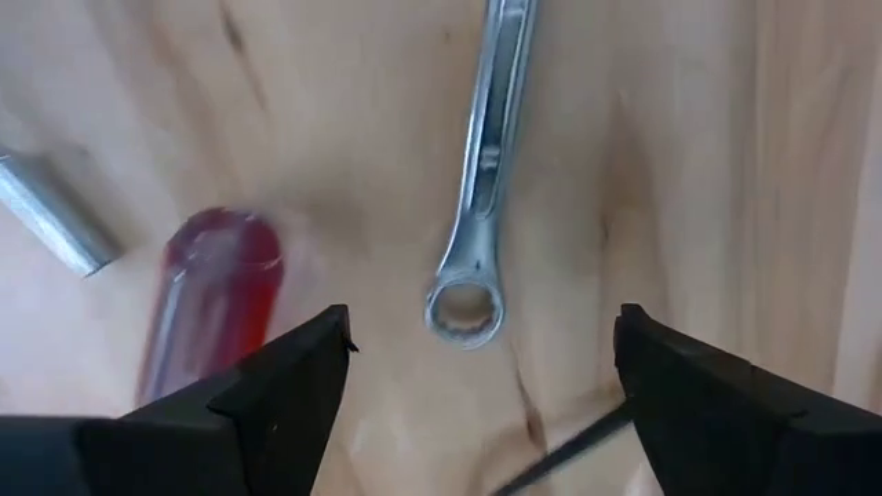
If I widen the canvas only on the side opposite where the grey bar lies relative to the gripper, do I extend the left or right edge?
right
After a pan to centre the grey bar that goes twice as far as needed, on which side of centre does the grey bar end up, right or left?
right
